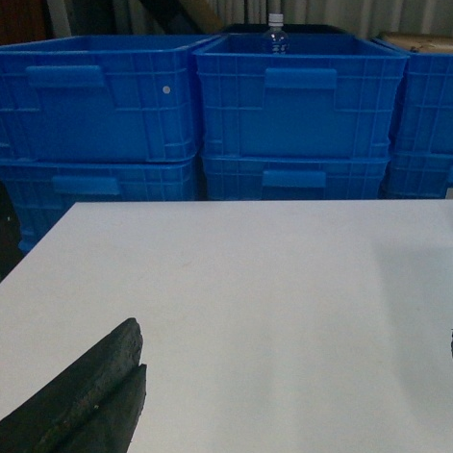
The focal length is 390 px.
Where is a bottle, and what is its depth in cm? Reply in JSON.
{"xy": [274, 38], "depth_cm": 83.0}
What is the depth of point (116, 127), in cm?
57.4
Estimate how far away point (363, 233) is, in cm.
54.1
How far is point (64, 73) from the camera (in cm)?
52.7
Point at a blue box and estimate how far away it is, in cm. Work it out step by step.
Pixel: (314, 101)
Edge pixels: (203, 96), (394, 96)
Size in pixels = 394 - 203 = 191 px
Real size ≈ 29.2 cm
Distance from the camera = focal length * real size / size in pixels = 390 * 29.2 / 191 = 59.6 cm
